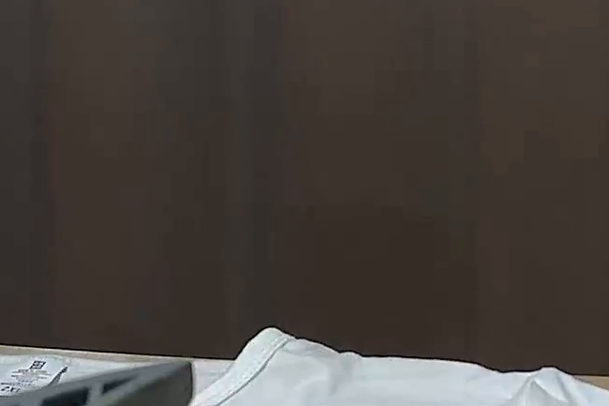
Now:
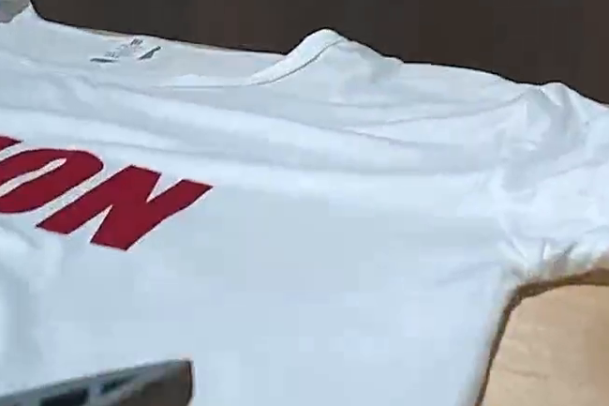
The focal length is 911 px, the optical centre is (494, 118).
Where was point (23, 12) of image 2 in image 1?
out of view
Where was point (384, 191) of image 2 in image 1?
out of view
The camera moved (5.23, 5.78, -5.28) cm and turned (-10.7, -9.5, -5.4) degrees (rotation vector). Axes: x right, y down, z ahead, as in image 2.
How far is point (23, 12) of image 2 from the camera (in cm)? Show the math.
In image 1: out of view, so can't triangulate
Estimated depth ~ 53.2 cm
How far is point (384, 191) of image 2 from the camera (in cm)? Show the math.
In image 1: out of view, so can't triangulate
Estimated depth ~ 33.9 cm
